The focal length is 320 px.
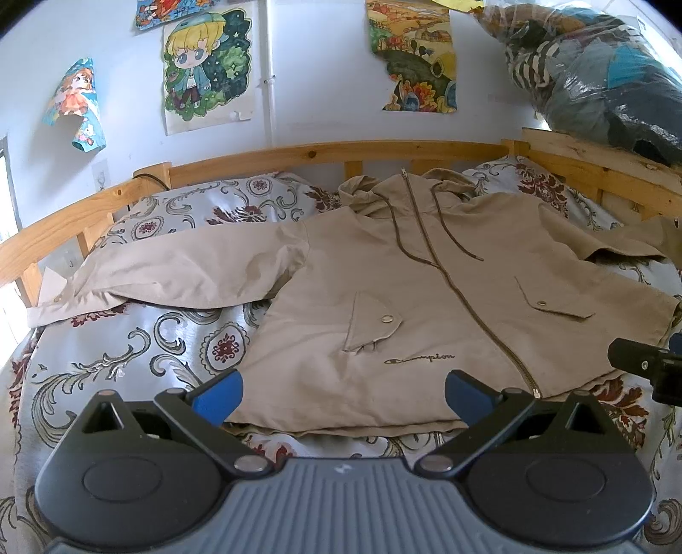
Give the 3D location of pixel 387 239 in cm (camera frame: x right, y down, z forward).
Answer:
(7.7, -10.1, 55.3)

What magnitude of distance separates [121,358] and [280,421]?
0.152 meters

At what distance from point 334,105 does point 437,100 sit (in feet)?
0.992

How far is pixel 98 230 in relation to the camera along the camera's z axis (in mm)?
503

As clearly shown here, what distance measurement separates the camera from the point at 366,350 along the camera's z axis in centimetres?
33.2

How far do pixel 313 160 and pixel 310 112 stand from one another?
0.151 metres

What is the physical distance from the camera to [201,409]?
3.70 inches

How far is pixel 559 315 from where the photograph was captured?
377mm

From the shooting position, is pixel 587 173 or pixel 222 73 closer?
pixel 587 173

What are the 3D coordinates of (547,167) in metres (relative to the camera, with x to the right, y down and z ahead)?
(0.577, -0.366, 0.707)

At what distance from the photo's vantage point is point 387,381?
292 millimetres

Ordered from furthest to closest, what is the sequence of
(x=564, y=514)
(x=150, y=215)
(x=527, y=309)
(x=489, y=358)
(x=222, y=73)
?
1. (x=222, y=73)
2. (x=150, y=215)
3. (x=527, y=309)
4. (x=489, y=358)
5. (x=564, y=514)

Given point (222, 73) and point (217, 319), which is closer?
point (217, 319)

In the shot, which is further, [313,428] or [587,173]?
[587,173]

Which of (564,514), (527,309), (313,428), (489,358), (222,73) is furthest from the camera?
(222,73)

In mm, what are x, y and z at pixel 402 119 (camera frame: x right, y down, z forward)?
(166, -499, 786)

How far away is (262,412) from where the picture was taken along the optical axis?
0.274 metres

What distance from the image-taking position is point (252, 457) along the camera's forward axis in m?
0.061

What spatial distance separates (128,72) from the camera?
593 millimetres

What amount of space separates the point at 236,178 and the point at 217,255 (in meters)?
0.334

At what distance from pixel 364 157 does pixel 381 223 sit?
278 millimetres

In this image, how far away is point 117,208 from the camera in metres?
0.572

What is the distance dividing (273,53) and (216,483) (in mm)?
937
